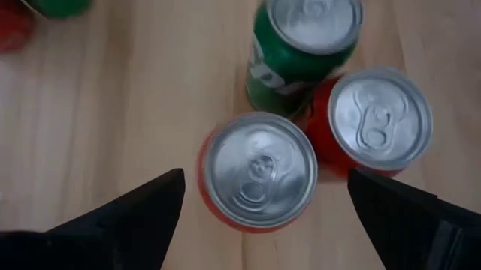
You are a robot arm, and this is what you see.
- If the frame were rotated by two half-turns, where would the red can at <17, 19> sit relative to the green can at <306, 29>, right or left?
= left
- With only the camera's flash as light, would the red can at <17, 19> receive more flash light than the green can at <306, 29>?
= no
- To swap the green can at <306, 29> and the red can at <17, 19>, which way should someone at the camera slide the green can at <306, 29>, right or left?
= left
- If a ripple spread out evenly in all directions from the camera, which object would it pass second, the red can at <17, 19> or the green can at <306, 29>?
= the red can
